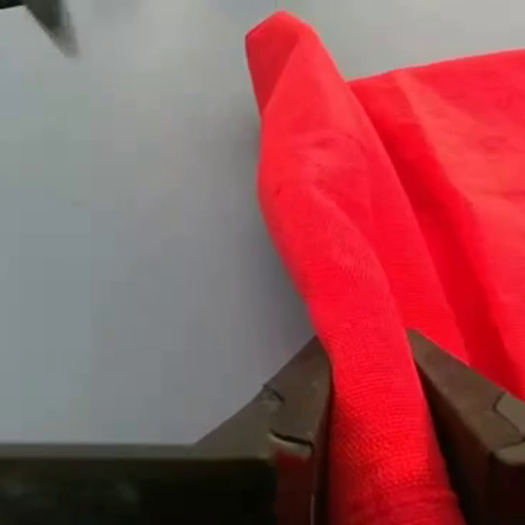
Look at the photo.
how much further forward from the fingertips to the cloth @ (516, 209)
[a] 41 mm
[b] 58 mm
b
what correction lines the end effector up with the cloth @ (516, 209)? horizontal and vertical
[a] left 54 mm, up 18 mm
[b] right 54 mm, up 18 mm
b
